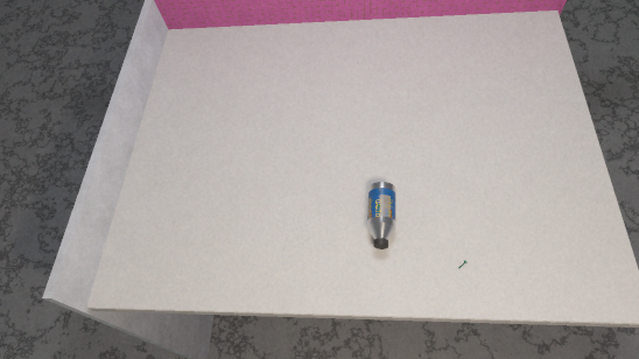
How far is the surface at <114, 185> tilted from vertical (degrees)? 1°.
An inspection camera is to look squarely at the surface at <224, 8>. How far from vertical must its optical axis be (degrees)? 90°.
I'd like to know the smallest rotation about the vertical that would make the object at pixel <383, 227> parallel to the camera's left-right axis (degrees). 85°.
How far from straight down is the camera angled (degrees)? 30°.
